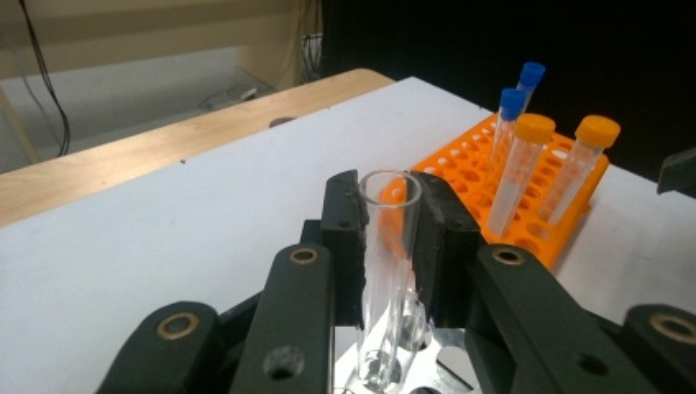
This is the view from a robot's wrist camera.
What is the depth value of the spot at pixel [588, 64] (centimetres)? Return JSON.
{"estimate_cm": 88.8}

How much distance lies between the spot at pixel [611, 306] and the spot at pixel [537, 66], point to point (centimetres)? Return JSON.
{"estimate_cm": 19.8}

hey which is further back, the spot at pixel [611, 306] or the spot at pixel [688, 166]
Return JSON.
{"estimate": "spot at pixel [611, 306]"}

Tell me if the spot at pixel [537, 66] is nearer to the camera than 13 centimetres. Return JSON.
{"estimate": false}

Let me check the distance from the spot at pixel [224, 299] to the spot at pixel [588, 64]. Measure in centimetres. Return JSON.
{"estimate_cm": 102.8}

